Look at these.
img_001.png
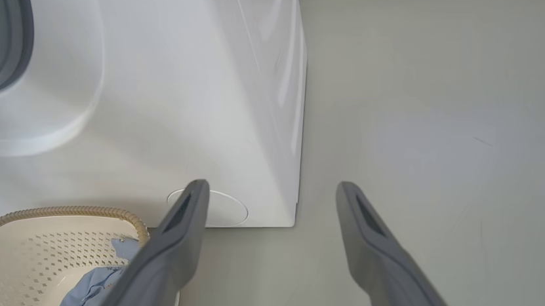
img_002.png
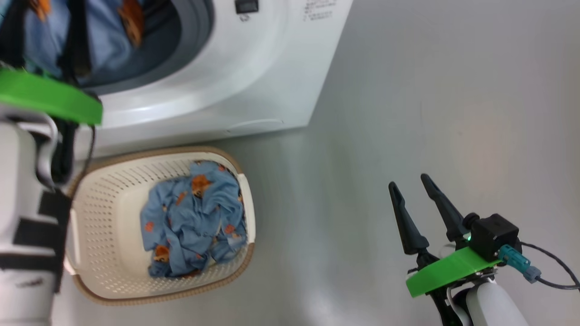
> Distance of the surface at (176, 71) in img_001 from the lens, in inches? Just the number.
9.8
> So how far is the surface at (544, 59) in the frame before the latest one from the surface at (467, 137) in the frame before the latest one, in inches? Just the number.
9.3
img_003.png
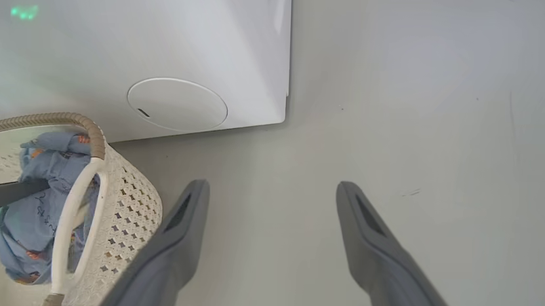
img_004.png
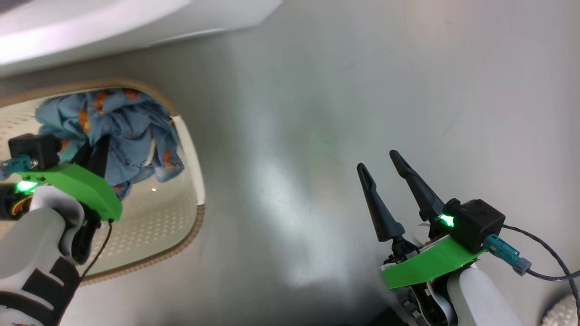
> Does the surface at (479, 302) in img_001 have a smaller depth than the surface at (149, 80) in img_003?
No
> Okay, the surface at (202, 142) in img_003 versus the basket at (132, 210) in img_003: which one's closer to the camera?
basket at (132, 210) in img_003
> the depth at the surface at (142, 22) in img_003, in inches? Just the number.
9.4
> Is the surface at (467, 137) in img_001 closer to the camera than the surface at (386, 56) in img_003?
No
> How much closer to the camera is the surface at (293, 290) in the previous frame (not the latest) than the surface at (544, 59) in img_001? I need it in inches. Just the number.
9.4
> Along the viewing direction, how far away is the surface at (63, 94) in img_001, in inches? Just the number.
12.0
